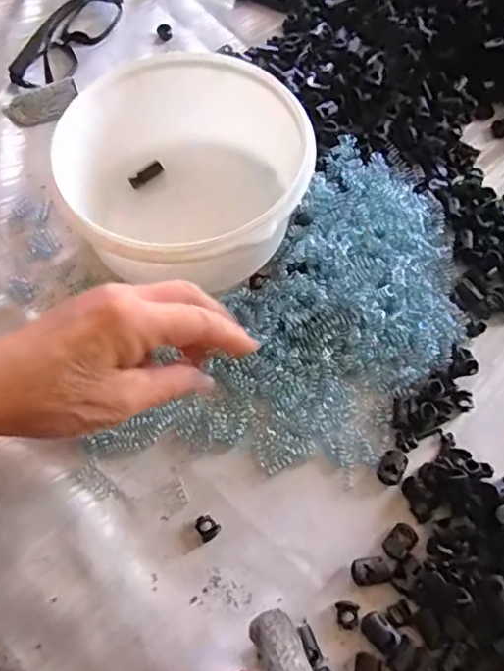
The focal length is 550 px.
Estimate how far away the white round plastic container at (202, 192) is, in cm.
36.3
